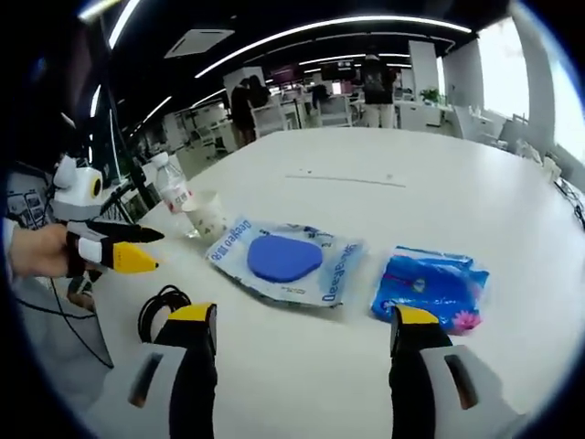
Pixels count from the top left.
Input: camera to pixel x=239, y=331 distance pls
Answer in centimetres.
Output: 18.7 cm
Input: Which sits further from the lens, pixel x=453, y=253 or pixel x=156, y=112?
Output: pixel x=156, y=112
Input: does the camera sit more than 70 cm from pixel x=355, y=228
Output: no
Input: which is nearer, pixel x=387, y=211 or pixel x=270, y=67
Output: pixel x=387, y=211
